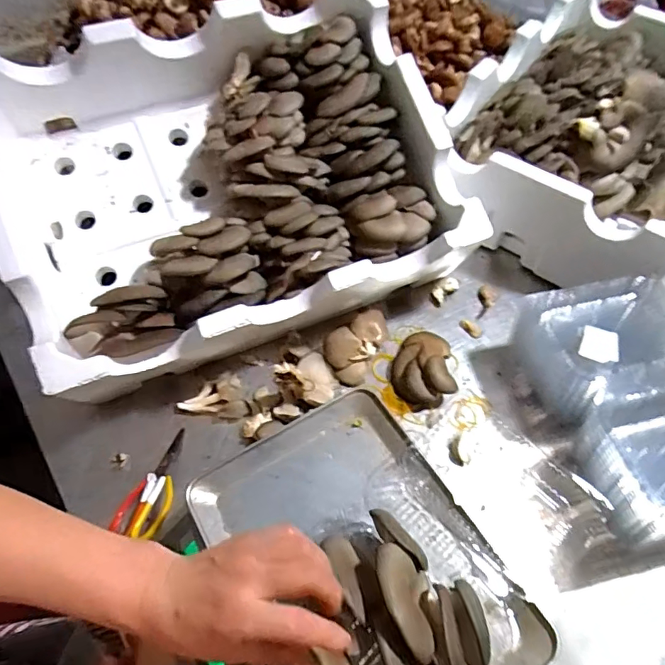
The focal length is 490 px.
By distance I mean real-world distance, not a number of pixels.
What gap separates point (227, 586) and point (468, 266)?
660mm

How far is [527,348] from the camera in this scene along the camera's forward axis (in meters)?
0.656

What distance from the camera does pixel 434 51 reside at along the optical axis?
3.222ft

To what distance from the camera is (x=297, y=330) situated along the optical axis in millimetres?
744

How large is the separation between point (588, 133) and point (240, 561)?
2.519 feet

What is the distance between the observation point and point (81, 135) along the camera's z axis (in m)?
0.742

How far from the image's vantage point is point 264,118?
2.262 ft

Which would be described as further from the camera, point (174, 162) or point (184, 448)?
point (174, 162)

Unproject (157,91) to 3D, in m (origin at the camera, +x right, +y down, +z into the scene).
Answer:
(-0.250, -0.343, 0.736)

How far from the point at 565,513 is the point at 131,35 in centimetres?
80.7

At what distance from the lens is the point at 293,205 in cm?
66.7

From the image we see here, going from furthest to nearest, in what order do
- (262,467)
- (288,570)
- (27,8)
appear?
(27,8), (262,467), (288,570)

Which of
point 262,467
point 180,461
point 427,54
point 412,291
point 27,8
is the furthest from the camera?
point 27,8

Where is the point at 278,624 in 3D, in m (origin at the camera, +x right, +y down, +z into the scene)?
(-0.035, 0.190, 0.311)

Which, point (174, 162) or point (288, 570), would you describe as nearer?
point (288, 570)

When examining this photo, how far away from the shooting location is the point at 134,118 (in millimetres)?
754

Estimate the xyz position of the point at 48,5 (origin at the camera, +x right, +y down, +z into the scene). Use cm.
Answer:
(-62.7, -72.1, 115.6)

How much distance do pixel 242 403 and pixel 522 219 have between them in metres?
0.500

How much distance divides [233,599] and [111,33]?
0.673 meters

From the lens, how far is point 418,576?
1.355 ft

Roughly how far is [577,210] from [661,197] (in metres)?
0.211

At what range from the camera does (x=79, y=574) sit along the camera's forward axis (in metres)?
0.339

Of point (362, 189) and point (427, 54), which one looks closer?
point (362, 189)
